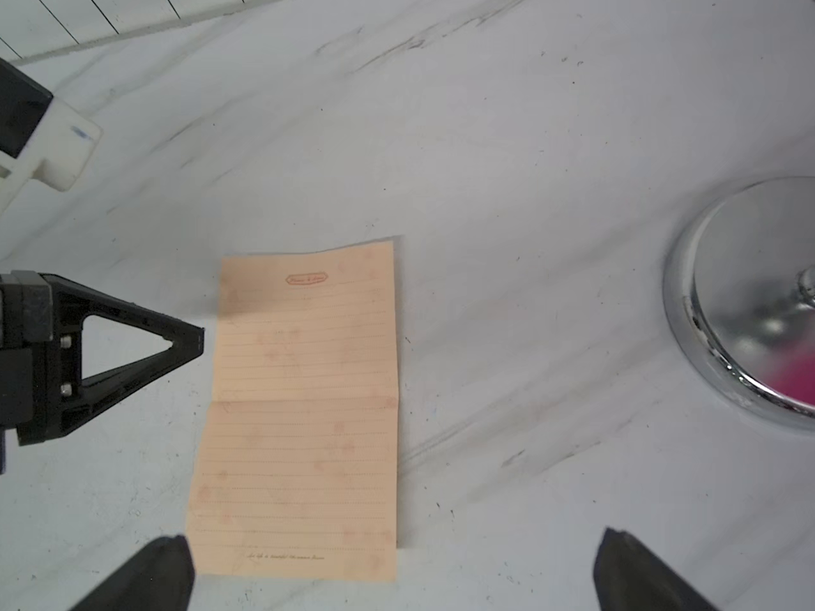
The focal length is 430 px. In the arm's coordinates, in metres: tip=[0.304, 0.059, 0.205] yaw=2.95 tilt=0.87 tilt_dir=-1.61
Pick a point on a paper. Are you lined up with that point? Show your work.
Paper: at (292, 499)
Where the gripper would land, going straight down: (446, 523)
Error right in the image ~ -0.102 m
Error up in the image ~ 0.013 m
Image right, in the arm's axes = (cos(yaw), sin(yaw)) = (cos(2.95), sin(2.95)) = (-0.982, 0.190)
Image up, in the arm's axes = (-sin(yaw), cos(yaw)) = (-0.190, -0.982)
Move = error right * image right + error up * image up = -0.102 * (-0.982, 0.190) + 0.013 * (-0.190, -0.982) = (0.098, -0.032) m
New position = tip + move = (0.304, 0.059) + (0.098, -0.032) = (0.402, 0.027) m
Distance to move = sqrt(0.098**2 + (-0.032)**2) = 0.103 m
Lined up (within 0.02 m)? 0.103 >= 0.02, so no
